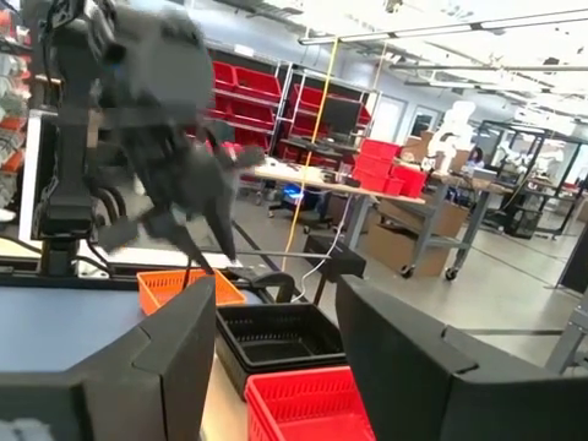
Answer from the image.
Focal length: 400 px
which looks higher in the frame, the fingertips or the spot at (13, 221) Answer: the spot at (13, 221)
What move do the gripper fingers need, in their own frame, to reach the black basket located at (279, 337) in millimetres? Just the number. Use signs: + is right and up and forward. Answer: [45, -271, 340]
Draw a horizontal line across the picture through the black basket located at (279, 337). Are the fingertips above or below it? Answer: above
